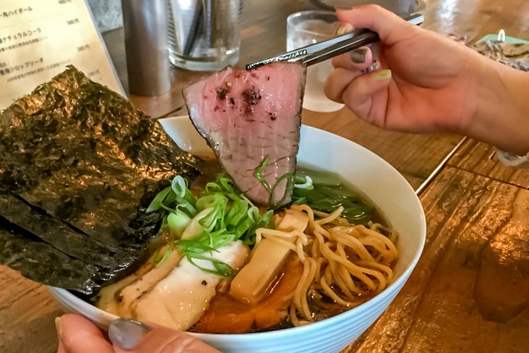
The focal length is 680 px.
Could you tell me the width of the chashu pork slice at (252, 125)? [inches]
Approx. 2.2 inches.
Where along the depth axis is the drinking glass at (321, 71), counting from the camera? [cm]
Approx. 53.5 centimetres.
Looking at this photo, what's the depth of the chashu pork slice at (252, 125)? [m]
Approx. 0.381 metres.
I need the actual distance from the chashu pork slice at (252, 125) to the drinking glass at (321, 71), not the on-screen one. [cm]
Approx. 17.1 centimetres.
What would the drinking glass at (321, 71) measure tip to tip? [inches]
Approx. 3.3 inches.
